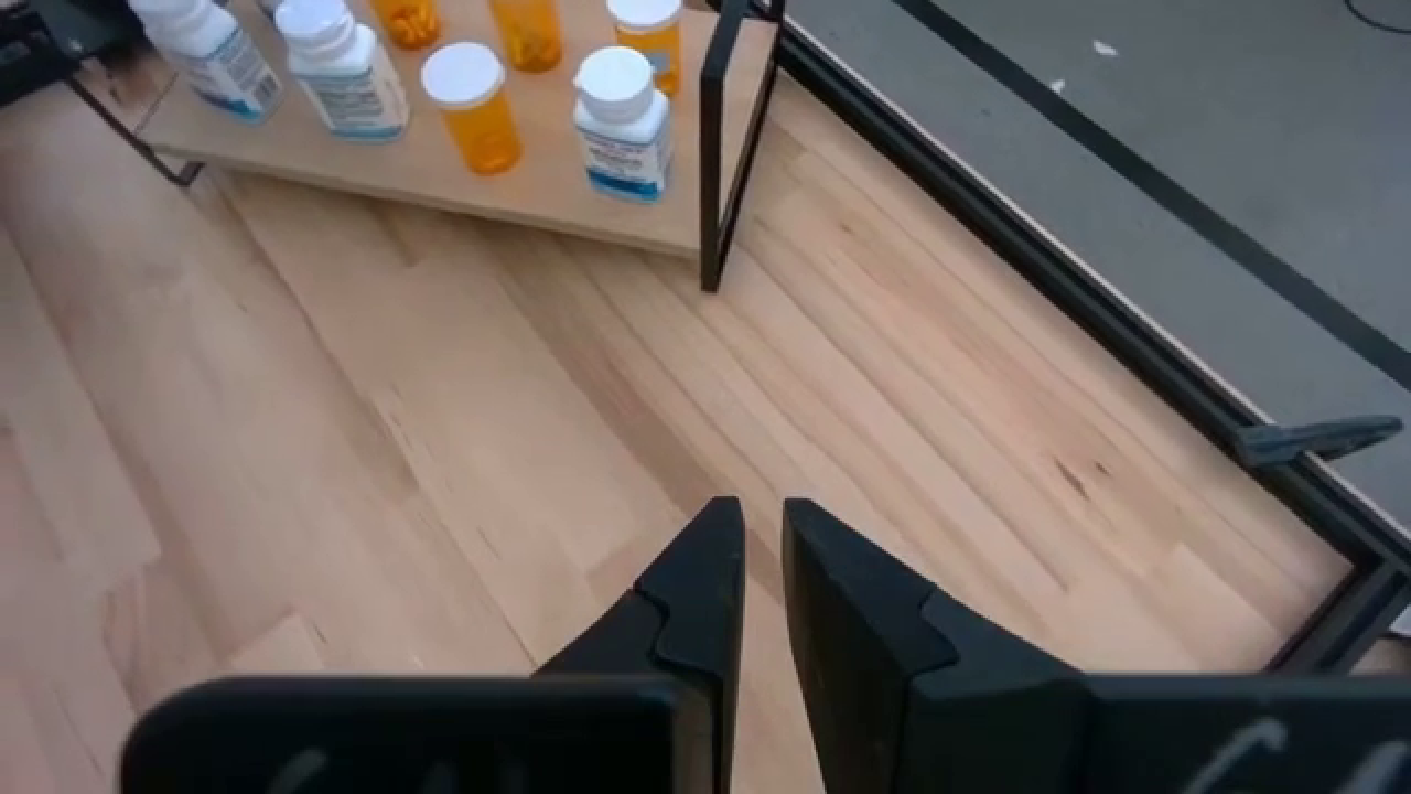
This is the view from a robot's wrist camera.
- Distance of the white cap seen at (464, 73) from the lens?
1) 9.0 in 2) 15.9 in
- 2
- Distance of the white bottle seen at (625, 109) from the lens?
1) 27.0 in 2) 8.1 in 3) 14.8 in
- 3
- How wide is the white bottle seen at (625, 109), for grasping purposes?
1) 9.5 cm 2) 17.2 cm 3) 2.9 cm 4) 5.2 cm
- 4
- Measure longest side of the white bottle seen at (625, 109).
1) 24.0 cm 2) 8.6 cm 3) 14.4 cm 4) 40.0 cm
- 2
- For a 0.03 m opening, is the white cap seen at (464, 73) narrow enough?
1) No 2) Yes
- 1
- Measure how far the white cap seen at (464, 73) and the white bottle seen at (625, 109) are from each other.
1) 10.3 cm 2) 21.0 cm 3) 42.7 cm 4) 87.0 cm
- 1
